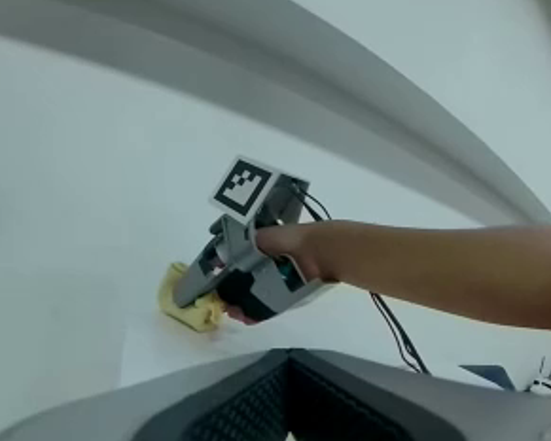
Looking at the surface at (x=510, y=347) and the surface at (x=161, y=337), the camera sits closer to the surface at (x=161, y=337).
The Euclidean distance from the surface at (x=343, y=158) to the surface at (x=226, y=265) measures 46.3 centimetres.
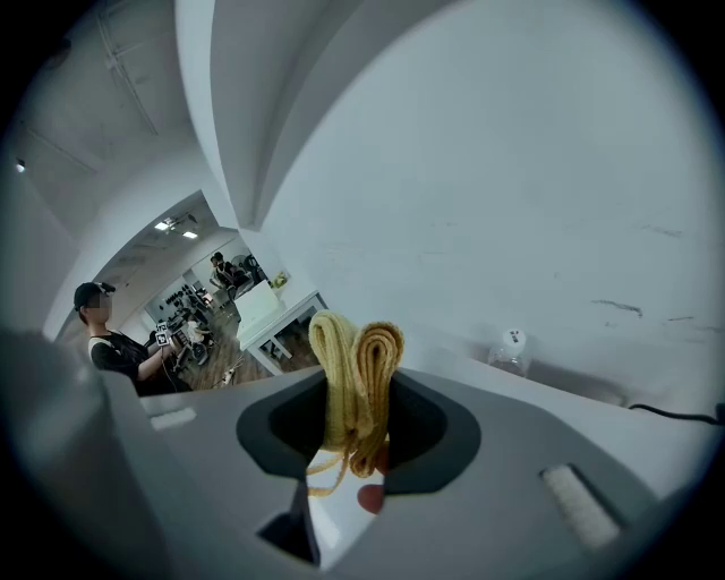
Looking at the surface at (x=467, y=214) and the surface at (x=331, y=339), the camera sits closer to the surface at (x=331, y=339).
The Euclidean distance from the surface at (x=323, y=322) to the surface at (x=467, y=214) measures 22.0 centimetres.
